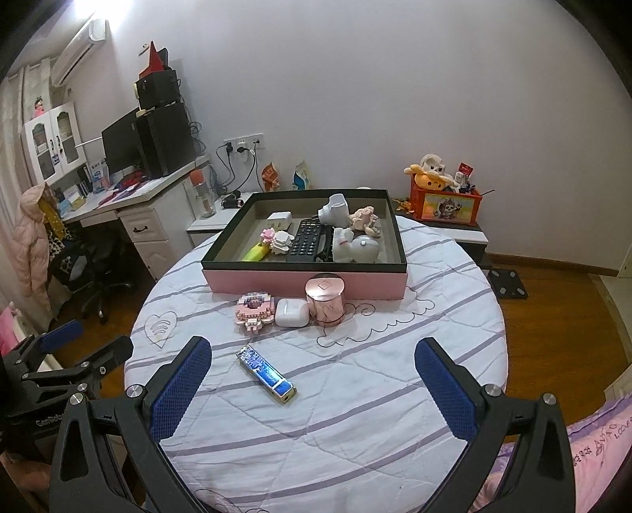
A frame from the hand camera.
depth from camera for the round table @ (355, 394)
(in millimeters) 221 millimeters.
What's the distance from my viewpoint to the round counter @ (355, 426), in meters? Close to 0.194 meters.
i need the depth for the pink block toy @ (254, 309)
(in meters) Estimated at 0.296 meters.
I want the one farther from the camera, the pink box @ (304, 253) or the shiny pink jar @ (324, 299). The pink box sits farther back.
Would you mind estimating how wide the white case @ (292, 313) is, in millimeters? I'd put it at 42 millimeters.
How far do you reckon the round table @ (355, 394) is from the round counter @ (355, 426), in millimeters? Straight line: 35 millimeters.
